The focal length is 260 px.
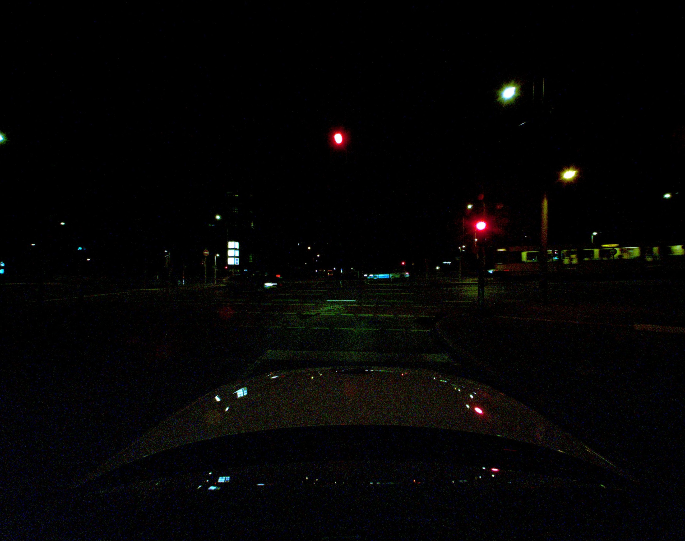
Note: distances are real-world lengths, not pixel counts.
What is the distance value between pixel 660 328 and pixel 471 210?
48.1 m

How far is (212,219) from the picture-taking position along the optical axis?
60.0m

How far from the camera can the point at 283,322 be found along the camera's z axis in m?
7.75

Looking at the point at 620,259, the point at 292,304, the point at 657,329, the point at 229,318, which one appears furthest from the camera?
the point at 620,259

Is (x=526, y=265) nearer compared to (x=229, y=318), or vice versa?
(x=229, y=318)

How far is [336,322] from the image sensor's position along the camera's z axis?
304 inches

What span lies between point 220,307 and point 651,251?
120ft

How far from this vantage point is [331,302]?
1264 centimetres

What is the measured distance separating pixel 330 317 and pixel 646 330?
307 inches

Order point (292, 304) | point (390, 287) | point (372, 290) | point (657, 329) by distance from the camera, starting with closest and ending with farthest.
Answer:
point (657, 329) < point (292, 304) < point (372, 290) < point (390, 287)

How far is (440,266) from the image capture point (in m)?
60.2

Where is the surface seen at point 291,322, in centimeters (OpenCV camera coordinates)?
(-167, 157, 763)

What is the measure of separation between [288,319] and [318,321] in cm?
107

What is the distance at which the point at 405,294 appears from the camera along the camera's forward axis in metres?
16.2

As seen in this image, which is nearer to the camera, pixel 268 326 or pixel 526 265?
pixel 268 326

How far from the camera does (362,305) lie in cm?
1153

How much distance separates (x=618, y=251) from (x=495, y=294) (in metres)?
16.6

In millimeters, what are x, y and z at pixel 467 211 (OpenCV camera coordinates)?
(23668, -11087, 50568)

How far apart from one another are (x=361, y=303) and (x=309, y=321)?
4914 mm

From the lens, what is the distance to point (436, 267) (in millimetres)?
60151

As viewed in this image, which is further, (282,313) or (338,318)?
(282,313)

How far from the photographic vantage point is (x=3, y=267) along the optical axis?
5587 centimetres

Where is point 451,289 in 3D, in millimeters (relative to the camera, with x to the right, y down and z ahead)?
(7582, 1500, 18650)
